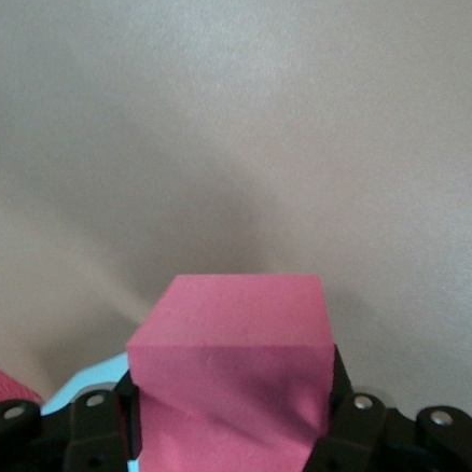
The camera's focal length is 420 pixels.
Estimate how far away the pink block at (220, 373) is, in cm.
12.4
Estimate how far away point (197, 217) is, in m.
0.24
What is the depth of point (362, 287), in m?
0.23
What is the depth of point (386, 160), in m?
0.22
